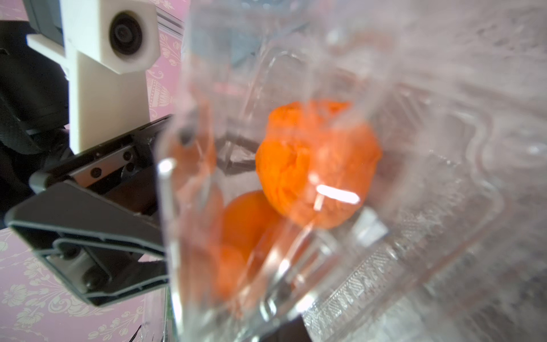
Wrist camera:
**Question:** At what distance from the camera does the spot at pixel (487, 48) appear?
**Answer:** Roughly 86 mm from the viewpoint.

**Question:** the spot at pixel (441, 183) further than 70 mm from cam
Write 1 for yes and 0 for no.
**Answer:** 1

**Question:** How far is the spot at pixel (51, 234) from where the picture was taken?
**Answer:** I'd estimate 82 mm.

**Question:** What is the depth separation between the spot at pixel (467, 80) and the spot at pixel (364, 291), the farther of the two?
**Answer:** The spot at pixel (364, 291) sits 23 mm further back.

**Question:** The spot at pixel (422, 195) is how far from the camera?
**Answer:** Approximately 97 mm.

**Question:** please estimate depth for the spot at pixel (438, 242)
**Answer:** Around 89 mm.

